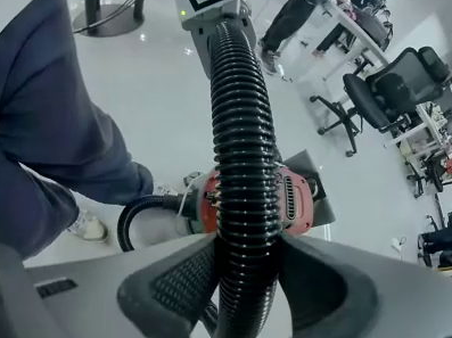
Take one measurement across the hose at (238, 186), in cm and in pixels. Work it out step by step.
Real span ≈ 3.6 cm
Endpoints: (216, 186), (278, 186)
Span in pixels = 278 - 216 = 62 px
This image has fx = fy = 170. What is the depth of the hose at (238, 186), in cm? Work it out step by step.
Depth = focal length · real span / span in pixels = 170 · 3.6 / 62 = 9.9 cm
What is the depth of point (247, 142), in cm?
9.8
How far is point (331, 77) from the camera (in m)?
2.190
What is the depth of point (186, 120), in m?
0.875
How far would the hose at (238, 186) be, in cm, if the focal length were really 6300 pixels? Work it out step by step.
Depth = focal length · real span / span in pixels = 6300 · 3.6 / 62 = 365.8 cm
